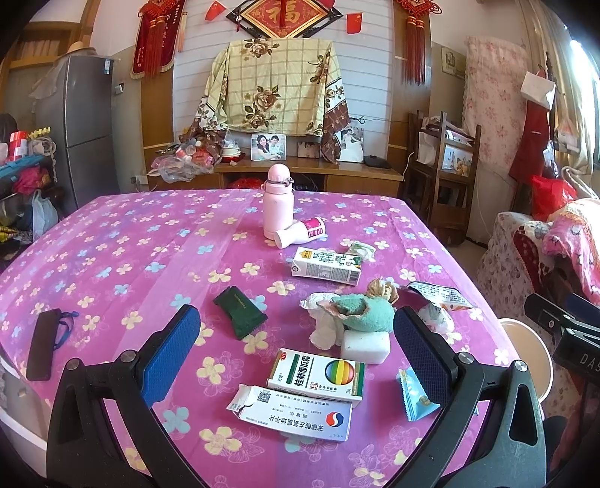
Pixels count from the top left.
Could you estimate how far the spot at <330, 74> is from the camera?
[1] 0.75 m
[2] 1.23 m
2
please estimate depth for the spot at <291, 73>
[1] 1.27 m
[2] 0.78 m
1
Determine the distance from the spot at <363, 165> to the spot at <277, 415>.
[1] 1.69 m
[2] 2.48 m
1
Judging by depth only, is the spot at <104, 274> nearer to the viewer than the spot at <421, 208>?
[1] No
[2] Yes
2
